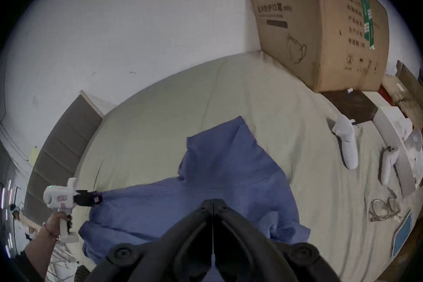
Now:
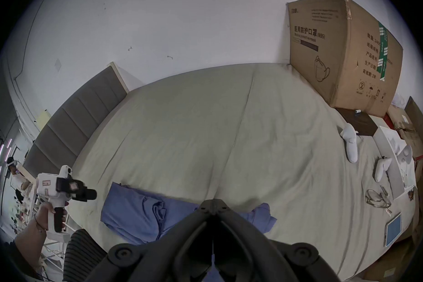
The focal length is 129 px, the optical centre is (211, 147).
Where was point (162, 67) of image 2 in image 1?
[128, 84]
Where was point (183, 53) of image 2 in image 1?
[145, 65]
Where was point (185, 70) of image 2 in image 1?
[152, 81]
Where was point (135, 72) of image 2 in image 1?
[105, 95]
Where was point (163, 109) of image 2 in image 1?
[127, 135]
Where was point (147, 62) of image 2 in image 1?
[113, 82]
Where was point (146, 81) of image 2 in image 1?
[117, 101]
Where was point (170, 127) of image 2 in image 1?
[132, 158]
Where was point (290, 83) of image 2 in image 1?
[262, 72]
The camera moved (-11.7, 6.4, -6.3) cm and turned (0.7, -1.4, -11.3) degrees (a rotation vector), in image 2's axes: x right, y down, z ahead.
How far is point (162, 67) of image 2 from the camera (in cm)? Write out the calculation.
Same point in image 1: (128, 84)
Lens distortion: too large to triangulate
Estimated depth ~ 90.5 cm
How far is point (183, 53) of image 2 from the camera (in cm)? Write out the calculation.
Same point in image 1: (145, 65)
Lens distortion: too large to triangulate
Estimated depth ~ 81.0 cm
